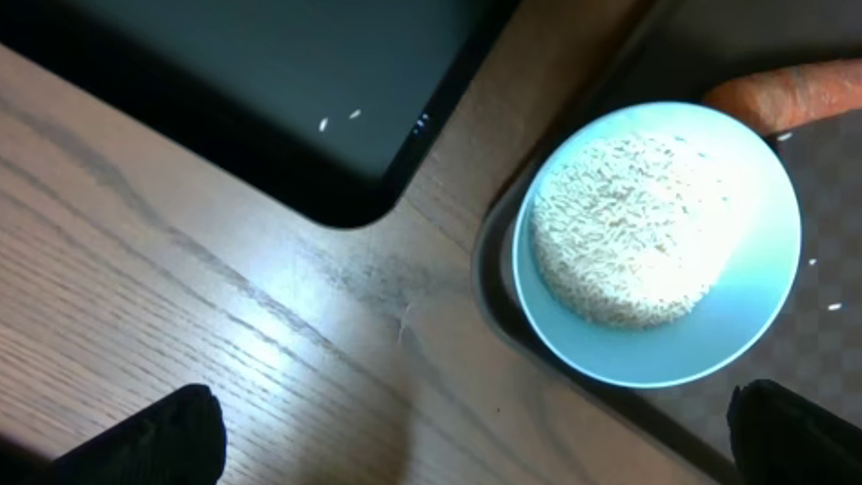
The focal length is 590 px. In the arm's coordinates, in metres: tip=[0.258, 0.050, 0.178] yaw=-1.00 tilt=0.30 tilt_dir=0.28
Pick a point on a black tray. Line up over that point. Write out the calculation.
Black tray: at (250, 24)
Going straight down, the gripper lands at: (436, 209)
Gap right in the image ≈ -0.082 m
Gap up in the image ≈ 0.083 m
Image right, in the arm's axes = (cos(yaw), sin(yaw)) = (cos(-1.00), sin(-1.00)) = (0.540, -0.841)
Image up, in the arm's axes = (-sin(yaw), cos(yaw)) = (0.841, 0.540)
Move = gap right · image right + gap up · image up = -0.082 · (0.540, -0.841) + 0.083 · (0.841, 0.540) = (0.026, 0.114) m
Target = tip + move = (0.258, 0.050) + (0.026, 0.114) = (0.284, 0.164) m
Length of the move = √(0.026² + 0.114²) = 0.117 m
Lined up to begin with (within 0.02 m)? 0.117 ≥ 0.02, so no
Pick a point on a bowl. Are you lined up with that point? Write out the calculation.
Bowl: at (762, 299)
Going straight down, the gripper lands at: (436, 209)
Gap right in the image ≈ 0.139 m
Gap up in the image ≈ -0.032 m
Image right, in the arm's axes = (cos(yaw), sin(yaw)) = (cos(-1.00), sin(-1.00)) = (0.540, -0.841)
Image up, in the arm's axes = (-sin(yaw), cos(yaw)) = (0.841, 0.540)
Move = gap right · image right + gap up · image up = 0.139 · (0.540, -0.841) + (-0.032) · (0.841, 0.540) = (0.048, -0.134) m
Target = tip + move = (0.258, 0.050) + (0.048, -0.134) = (0.306, -0.084) m
Length of the move = √(0.048² + (-0.134)²) = 0.142 m
Lined up (within 0.02 m)? 0.142 ≥ 0.02, so no
